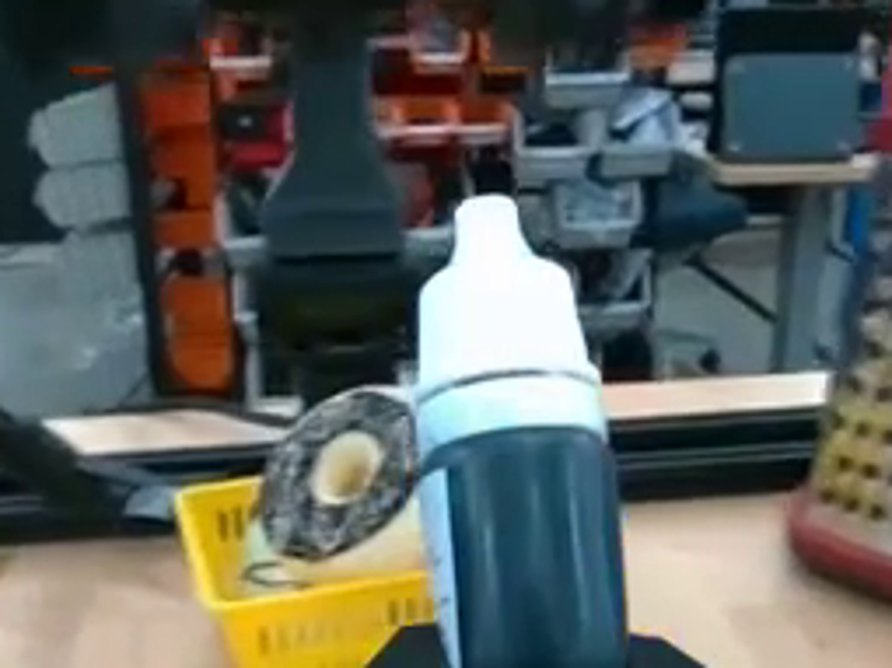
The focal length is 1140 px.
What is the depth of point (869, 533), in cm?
48.8
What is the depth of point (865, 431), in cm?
48.8
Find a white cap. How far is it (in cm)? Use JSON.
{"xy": [501, 327], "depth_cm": 10.6}
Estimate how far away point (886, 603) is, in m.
0.493
